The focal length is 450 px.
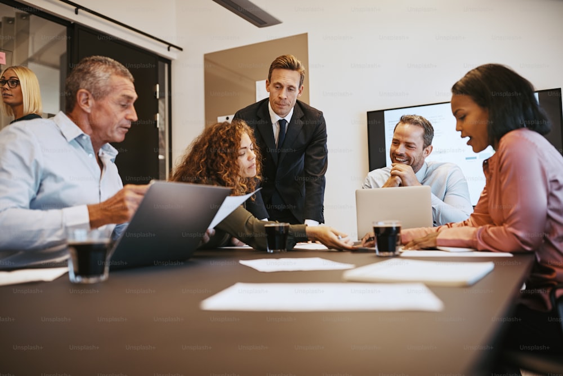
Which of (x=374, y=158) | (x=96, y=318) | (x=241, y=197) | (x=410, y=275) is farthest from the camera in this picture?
(x=374, y=158)

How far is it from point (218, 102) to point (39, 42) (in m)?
1.72

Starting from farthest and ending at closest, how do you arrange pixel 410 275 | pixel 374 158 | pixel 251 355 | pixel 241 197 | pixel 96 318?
pixel 374 158
pixel 241 197
pixel 410 275
pixel 96 318
pixel 251 355

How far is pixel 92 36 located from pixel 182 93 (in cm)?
115

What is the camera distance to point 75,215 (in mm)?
1182

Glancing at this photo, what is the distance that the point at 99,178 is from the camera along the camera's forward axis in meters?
1.67

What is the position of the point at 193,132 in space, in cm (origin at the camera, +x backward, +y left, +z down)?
(-491, 96, -61)

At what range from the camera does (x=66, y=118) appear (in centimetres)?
161

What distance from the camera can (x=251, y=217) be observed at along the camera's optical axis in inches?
67.0

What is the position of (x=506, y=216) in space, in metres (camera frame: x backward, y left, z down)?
(-1.30, -0.65, 0.08)

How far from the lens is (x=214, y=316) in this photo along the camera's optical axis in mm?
599

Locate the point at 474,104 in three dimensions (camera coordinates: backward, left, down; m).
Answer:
(-1.53, -0.66, -0.29)

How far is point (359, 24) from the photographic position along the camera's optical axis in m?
4.04

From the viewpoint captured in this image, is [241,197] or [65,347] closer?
[65,347]

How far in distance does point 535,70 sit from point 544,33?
0.29 m

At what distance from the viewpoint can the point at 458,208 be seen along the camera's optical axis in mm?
2504

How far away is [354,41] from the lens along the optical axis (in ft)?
13.3

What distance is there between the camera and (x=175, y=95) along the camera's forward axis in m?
5.02

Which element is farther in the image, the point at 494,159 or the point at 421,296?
the point at 494,159

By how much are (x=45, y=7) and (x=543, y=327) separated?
4.01 meters

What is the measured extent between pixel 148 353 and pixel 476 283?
24.4 inches

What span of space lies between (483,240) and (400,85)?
2664 mm

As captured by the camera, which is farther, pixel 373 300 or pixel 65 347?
pixel 373 300
